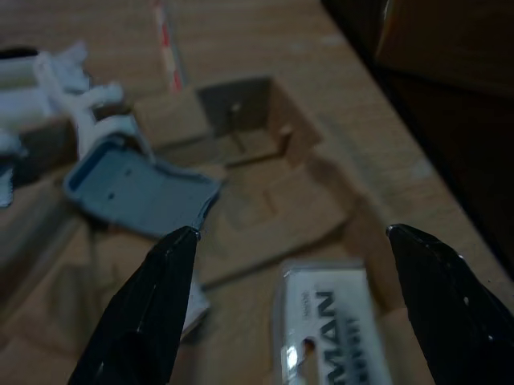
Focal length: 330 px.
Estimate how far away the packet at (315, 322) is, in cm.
15.7
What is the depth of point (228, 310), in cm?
16.9
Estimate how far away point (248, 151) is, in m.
0.240
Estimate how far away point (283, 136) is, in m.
0.232
